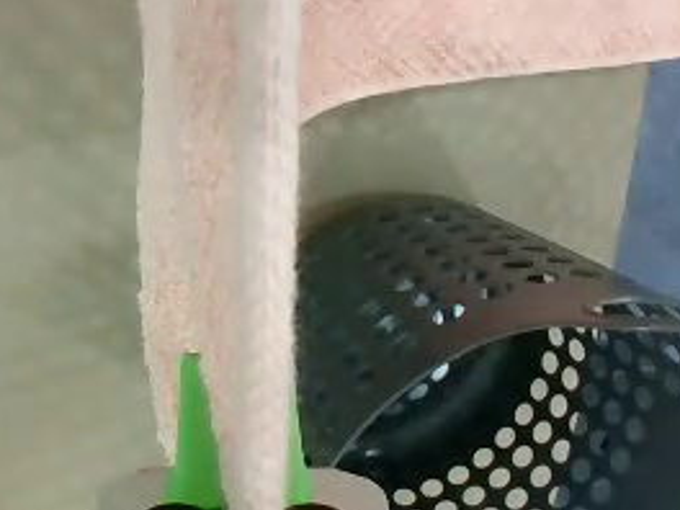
Please report the distance between the lens and pixel (611, 377).
1) 96.0 cm
2) 54.0 cm
2) 54.0 cm
What's the depth of pixel (604, 341) in this frame?
1) 54.4 cm
2) 31.3 cm
1) 54.4 cm
Checking: how far is pixel (130, 238) from pixel (11, 248)?
1) 13.3 cm
2) 6.6 cm
2) 6.6 cm
Find the real distance, not the image one, between pixel (665, 467) and pixel (490, 328).
1) 37.2 cm
2) 21.1 cm
3) 65.5 cm
4) 115.5 cm
2) 21.1 cm
